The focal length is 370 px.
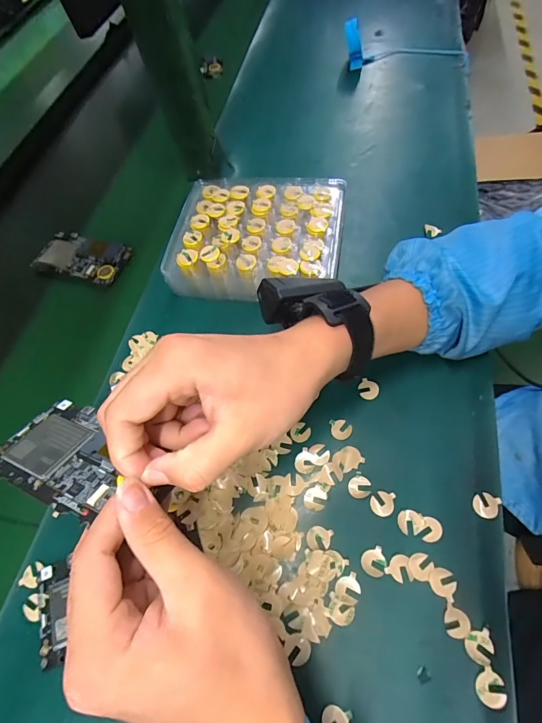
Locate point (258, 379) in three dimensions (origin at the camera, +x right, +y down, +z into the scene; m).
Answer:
(-0.007, 0.010, 0.205)

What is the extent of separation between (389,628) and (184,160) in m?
0.509

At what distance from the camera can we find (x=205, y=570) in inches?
7.01

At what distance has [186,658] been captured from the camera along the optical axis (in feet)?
0.519

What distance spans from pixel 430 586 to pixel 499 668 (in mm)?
56

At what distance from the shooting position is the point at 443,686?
0.759 feet

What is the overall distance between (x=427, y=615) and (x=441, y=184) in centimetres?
45.8

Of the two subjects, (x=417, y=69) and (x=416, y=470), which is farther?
(x=417, y=69)

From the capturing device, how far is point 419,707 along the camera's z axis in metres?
0.229

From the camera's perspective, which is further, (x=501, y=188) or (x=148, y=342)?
(x=501, y=188)

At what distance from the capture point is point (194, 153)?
440mm

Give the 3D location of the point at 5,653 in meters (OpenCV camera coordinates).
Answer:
(-0.189, 0.207, 0.260)

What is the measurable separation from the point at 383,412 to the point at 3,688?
34.1 centimetres

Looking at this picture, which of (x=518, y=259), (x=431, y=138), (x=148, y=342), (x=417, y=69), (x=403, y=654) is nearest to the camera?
(x=403, y=654)

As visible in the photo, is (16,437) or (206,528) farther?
(206,528)

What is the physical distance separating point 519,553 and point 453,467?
0.323 meters

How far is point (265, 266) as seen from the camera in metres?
0.355

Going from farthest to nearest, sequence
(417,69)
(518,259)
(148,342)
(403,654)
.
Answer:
(417,69) > (148,342) > (518,259) > (403,654)

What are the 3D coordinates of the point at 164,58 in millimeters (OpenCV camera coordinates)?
(-101, -286, 347)

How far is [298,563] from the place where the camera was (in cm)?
27.2

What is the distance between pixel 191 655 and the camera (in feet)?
0.522

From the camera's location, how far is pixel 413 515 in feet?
0.908

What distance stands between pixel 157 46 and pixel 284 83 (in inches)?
11.65
